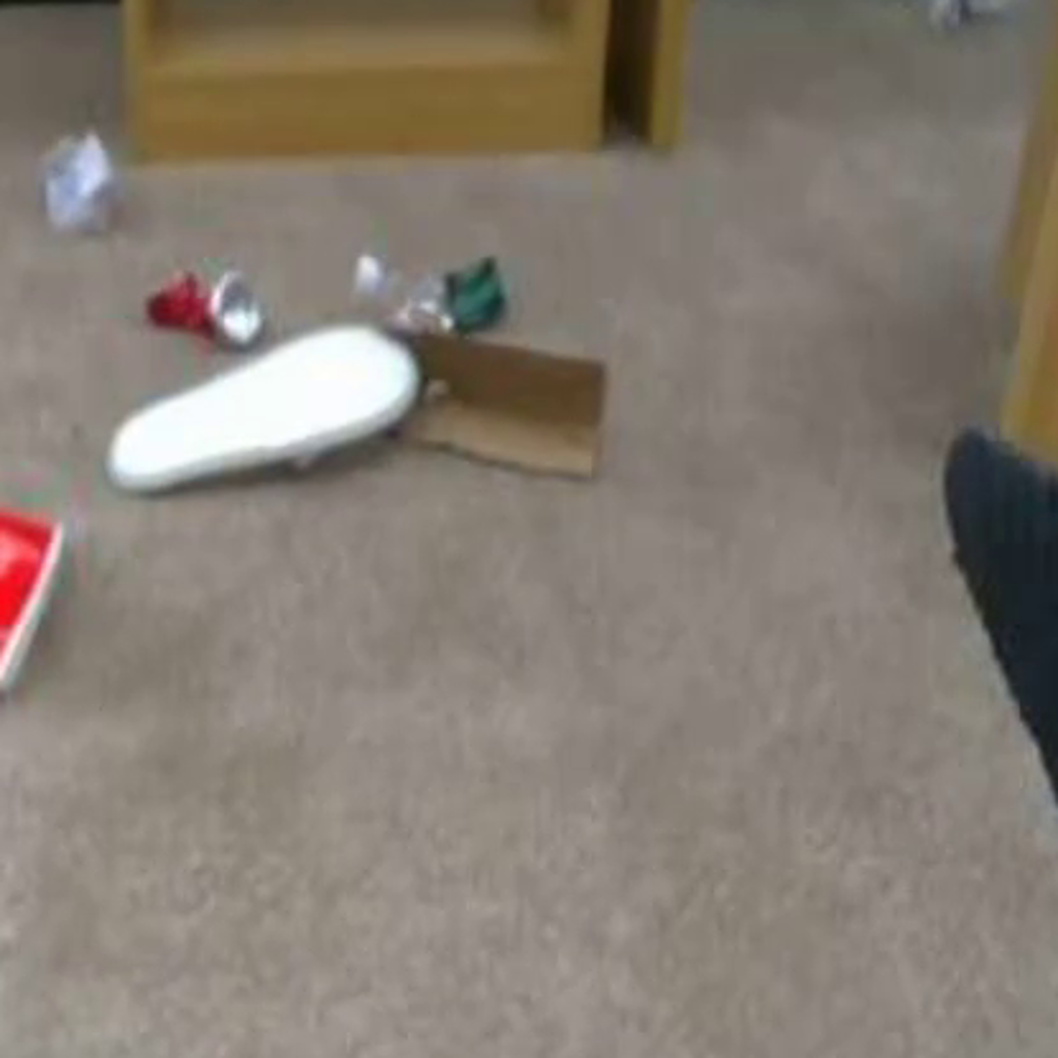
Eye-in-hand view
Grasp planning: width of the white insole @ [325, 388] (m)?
0.084 m.
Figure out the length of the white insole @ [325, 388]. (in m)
0.257 m.
